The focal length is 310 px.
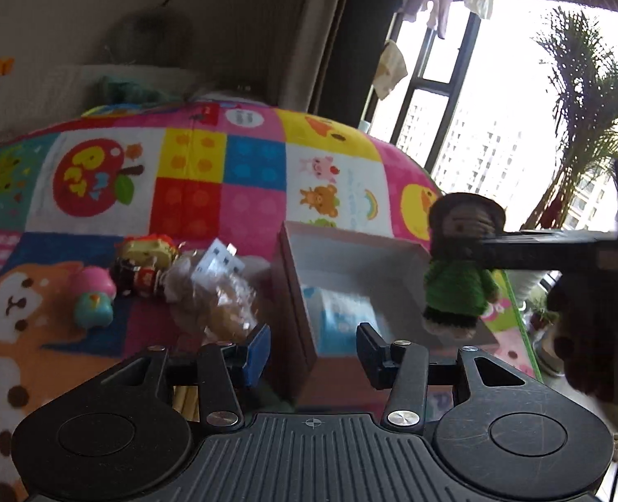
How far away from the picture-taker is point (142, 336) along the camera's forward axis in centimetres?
23.8

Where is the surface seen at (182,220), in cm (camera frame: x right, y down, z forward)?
(-17.1, -4.2, 39.3)

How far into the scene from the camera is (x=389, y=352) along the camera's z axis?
10.3cm

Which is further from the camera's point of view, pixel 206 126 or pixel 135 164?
pixel 206 126

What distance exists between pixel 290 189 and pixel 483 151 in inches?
92.25

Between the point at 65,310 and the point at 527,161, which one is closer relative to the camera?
the point at 65,310

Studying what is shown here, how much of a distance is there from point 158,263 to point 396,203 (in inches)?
16.89

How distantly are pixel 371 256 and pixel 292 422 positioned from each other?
349mm

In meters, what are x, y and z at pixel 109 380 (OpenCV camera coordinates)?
(-0.056, 0.036, 0.068)

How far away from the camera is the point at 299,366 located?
226mm

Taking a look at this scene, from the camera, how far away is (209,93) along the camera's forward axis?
84.9 centimetres

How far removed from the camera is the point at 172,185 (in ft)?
1.304

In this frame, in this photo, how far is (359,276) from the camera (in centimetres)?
41.1

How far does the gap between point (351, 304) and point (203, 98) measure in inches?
30.15

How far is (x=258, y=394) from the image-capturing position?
0.218 metres

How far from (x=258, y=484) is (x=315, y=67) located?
0.903 metres

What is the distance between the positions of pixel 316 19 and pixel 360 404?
35.27 inches

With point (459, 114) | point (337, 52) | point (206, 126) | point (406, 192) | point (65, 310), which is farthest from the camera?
point (459, 114)

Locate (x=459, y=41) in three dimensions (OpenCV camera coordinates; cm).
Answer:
(138.2, -194.8, 210.9)

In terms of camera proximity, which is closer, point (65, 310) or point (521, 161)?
point (65, 310)

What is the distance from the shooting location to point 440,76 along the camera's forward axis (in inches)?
96.21

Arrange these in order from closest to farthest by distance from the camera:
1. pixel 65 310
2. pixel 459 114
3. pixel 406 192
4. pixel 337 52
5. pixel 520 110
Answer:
pixel 65 310 → pixel 406 192 → pixel 337 52 → pixel 520 110 → pixel 459 114

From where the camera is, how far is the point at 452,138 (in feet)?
7.971
